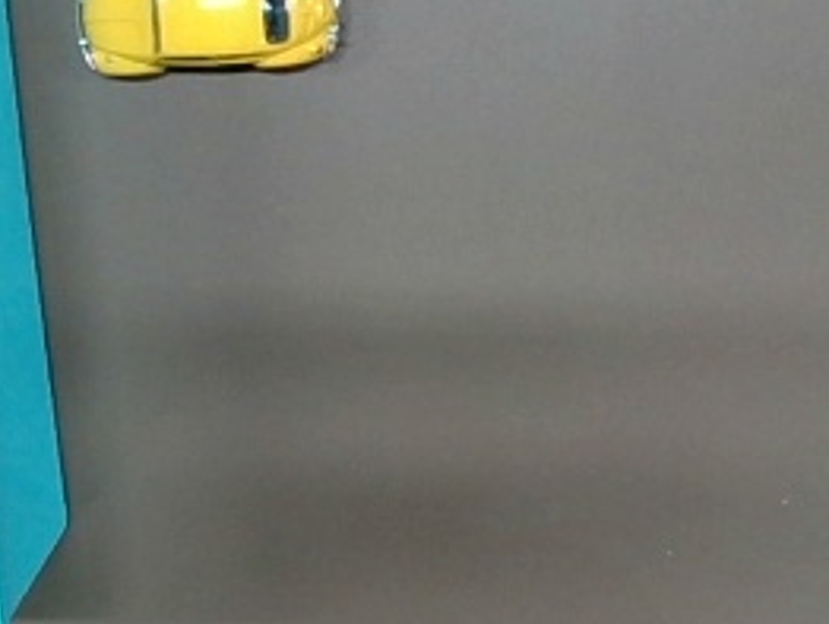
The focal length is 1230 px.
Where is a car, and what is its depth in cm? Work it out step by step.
Pixel: (210, 14)
Opposite edges: (81, 20), (340, 10)
Size in pixels = √((340 − 81)² + (20 − 10)²) = 259 px
True size ≈ 11.0 cm
Distance = focal length × true size ÷ size in pixels = 1230 × 11.0 ÷ 259 = 52.2 cm
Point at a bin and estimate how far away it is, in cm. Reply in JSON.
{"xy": [7, 286], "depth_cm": 50.0}
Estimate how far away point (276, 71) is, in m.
0.533
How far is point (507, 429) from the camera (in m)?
0.559
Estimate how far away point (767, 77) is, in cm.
52.5
